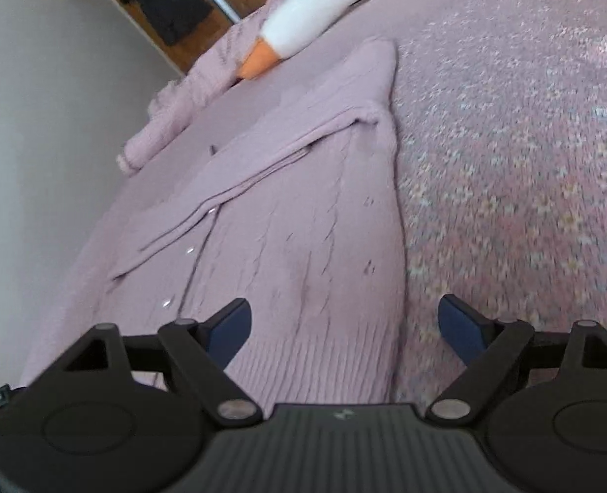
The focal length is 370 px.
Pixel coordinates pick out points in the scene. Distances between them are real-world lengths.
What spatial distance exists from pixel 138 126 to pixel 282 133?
2913 millimetres

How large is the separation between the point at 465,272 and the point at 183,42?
3845 millimetres

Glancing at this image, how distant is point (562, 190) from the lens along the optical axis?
0.449 feet

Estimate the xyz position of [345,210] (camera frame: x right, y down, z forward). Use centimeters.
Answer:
(2.7, -2.3, 23.4)

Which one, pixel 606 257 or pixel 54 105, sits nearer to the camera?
pixel 606 257

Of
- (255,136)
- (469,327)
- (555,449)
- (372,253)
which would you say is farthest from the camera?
(255,136)

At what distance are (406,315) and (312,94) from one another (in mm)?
337

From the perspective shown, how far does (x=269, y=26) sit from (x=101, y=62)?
2788 millimetres

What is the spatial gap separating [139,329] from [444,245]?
0.311m

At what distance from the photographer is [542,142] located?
0.160m

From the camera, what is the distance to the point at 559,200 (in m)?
0.136

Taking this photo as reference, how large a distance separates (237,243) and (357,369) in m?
0.185

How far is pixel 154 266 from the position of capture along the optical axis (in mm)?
432

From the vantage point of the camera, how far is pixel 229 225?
348mm

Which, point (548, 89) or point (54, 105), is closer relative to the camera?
point (548, 89)

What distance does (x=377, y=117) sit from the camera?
0.904ft

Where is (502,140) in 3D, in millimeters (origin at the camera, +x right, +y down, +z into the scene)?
(114, -60, 181)

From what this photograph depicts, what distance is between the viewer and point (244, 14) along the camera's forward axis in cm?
276.3

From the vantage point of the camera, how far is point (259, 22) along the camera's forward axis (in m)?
0.966

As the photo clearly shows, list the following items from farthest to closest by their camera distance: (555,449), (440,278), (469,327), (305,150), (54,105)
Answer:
(54,105), (305,150), (440,278), (469,327), (555,449)

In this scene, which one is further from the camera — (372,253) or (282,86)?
(282,86)

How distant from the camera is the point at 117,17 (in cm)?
286.0

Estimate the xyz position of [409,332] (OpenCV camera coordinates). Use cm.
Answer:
(4.7, 3.9, 15.6)
